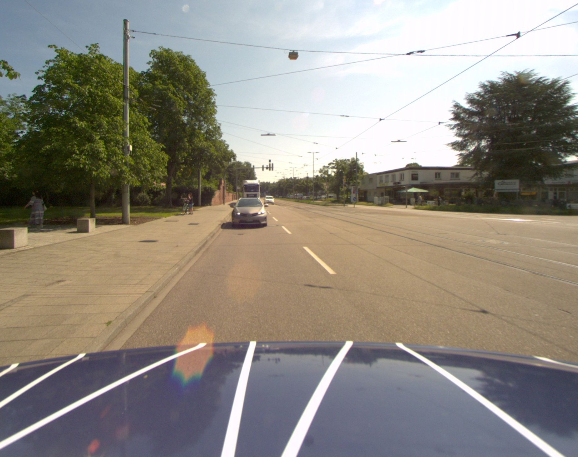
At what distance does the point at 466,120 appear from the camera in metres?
46.4

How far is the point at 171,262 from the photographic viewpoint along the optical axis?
22.1 feet

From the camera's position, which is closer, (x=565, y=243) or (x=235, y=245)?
(x=235, y=245)

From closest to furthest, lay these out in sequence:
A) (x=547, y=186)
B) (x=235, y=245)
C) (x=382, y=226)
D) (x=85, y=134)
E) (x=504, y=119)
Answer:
(x=235, y=245), (x=85, y=134), (x=382, y=226), (x=504, y=119), (x=547, y=186)

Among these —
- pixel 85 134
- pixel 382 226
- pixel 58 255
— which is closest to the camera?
pixel 58 255

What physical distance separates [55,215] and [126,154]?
811 cm

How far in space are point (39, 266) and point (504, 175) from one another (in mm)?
51776

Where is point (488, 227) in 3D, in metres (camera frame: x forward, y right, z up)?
(16.62, 10.30, 0.18)

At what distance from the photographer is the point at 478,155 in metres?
41.0

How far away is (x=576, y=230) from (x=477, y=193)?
40.8 meters

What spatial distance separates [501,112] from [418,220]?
33087 mm

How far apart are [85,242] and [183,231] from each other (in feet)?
13.3

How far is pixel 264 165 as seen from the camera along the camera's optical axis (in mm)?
40568

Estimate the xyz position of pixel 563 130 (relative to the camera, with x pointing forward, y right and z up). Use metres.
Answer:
(37.53, 32.14, 11.92)

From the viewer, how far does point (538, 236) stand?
1332 cm

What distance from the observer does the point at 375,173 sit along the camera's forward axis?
69292 millimetres

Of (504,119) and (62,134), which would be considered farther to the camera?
(504,119)

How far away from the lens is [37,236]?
9419mm

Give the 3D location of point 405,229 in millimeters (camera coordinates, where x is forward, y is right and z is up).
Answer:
(14802, 5452, 10)

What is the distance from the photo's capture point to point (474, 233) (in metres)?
13.7

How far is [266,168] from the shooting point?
40.4 metres

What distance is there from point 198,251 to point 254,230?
565 centimetres

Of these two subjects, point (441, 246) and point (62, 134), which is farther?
point (62, 134)
